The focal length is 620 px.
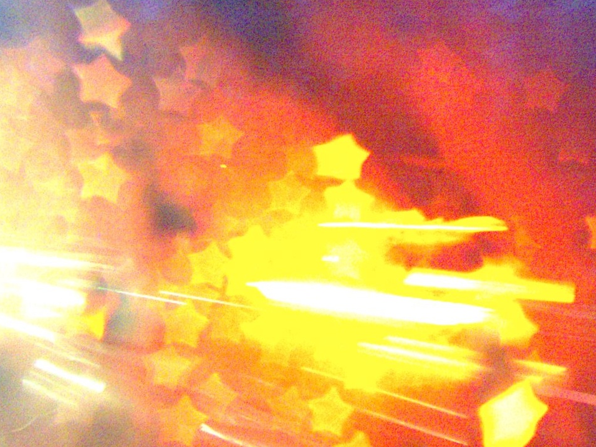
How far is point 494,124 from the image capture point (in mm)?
22852

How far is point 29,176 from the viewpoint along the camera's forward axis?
54.8 meters

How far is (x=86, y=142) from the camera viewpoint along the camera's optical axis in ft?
176

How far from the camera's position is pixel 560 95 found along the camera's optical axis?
21.6m

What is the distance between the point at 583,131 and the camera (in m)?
20.9

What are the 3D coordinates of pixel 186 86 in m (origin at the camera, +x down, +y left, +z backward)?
(-8.55, 6.95, -40.79)

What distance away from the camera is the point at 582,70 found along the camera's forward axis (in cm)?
2056

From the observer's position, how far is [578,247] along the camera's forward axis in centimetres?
2390

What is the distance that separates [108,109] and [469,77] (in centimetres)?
3917

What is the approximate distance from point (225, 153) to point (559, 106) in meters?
23.6

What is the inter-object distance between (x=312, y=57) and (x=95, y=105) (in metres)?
55.9

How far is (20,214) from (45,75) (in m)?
12.0

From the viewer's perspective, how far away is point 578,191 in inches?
882

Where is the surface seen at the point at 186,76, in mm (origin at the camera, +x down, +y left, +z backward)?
(-8876, 6758, -39608)

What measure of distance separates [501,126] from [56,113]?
40390 millimetres

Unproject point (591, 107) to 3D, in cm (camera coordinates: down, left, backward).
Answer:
(-424, -1108, -2204)

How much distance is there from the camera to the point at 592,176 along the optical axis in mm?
24422

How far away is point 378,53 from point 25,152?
57847mm
